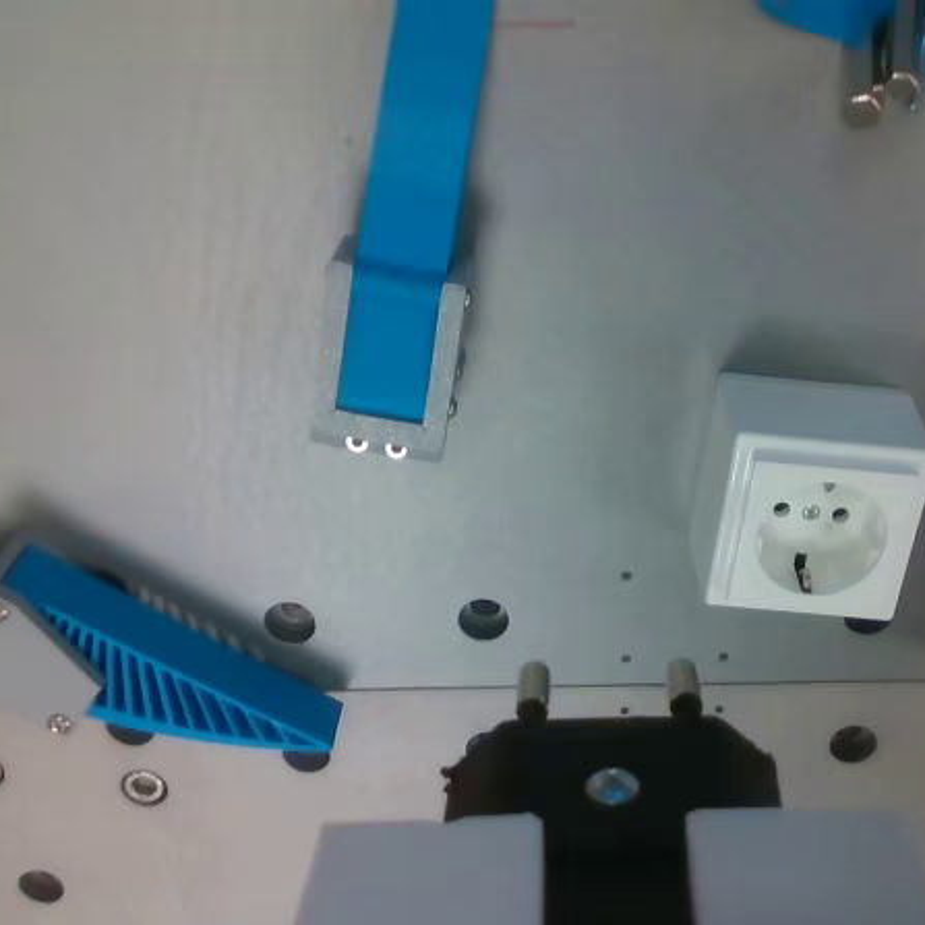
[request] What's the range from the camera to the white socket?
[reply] roughly 0.370 m
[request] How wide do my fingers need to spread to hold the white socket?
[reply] roughly 0.072 m
